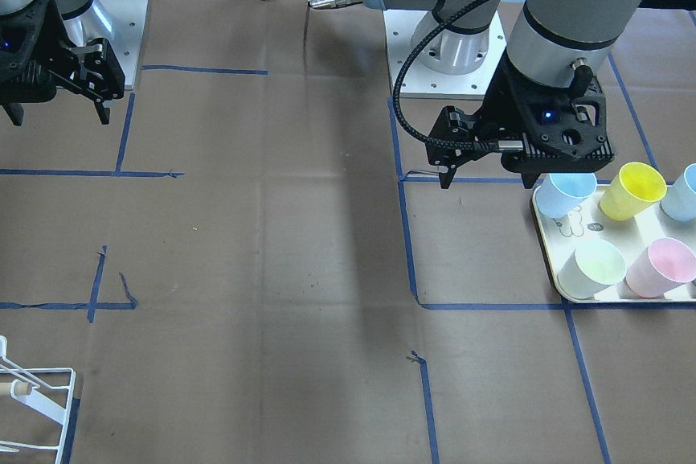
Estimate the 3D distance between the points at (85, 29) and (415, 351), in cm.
81.7
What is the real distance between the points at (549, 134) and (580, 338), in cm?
53.6
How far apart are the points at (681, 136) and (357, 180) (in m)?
0.633
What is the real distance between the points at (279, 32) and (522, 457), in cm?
87.8
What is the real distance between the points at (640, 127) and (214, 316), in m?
0.874
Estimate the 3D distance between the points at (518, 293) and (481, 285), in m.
0.058
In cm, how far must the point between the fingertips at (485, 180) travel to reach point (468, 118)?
11.1
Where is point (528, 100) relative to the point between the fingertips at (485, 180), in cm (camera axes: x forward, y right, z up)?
-16.5, -1.8, 5.2
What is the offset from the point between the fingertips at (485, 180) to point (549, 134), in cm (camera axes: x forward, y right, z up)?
-18.1, -0.8, 2.2
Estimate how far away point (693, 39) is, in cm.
119.8
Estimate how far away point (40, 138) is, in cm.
98.8
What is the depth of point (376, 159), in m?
0.995
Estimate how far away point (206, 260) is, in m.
0.888
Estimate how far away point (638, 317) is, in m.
0.873
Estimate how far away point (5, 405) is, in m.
0.764
